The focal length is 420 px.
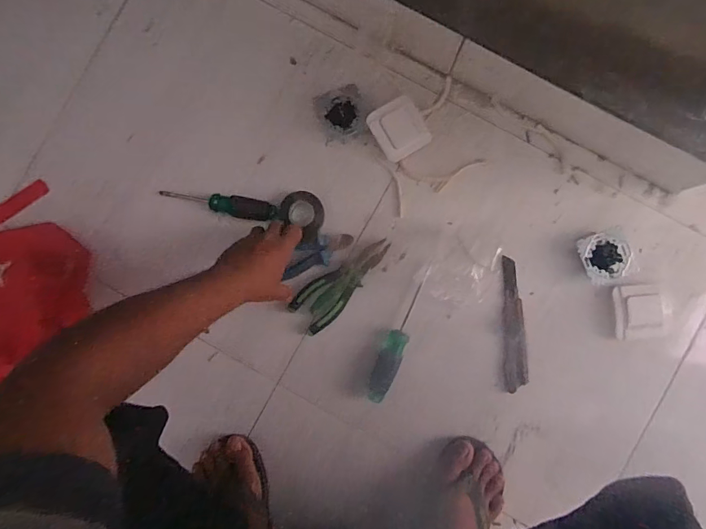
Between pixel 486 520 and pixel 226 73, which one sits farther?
pixel 226 73

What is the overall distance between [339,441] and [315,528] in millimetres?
122

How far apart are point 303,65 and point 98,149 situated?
338mm

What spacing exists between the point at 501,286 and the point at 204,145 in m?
0.504

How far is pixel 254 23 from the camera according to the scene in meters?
0.667

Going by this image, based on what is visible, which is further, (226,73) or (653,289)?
(226,73)

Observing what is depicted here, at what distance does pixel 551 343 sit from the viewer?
2.026 feet

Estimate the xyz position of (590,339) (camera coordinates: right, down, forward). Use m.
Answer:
(0.343, 0.108, 0.610)

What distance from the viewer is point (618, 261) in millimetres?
596

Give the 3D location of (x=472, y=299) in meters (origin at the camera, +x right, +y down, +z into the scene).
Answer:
(0.176, 0.052, 0.622)

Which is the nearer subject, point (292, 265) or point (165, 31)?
point (292, 265)

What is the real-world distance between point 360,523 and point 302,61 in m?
0.697

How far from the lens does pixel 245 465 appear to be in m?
0.622

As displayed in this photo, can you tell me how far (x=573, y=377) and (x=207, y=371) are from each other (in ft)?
1.755

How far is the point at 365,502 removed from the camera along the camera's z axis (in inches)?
24.24

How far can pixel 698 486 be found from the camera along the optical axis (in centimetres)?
60.5

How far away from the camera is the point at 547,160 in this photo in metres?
0.635

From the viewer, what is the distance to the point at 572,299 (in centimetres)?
61.4

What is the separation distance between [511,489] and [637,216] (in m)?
0.441

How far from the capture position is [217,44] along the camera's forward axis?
671 millimetres

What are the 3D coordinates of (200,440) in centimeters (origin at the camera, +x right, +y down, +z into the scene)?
(-22.2, 25.7, 61.4)
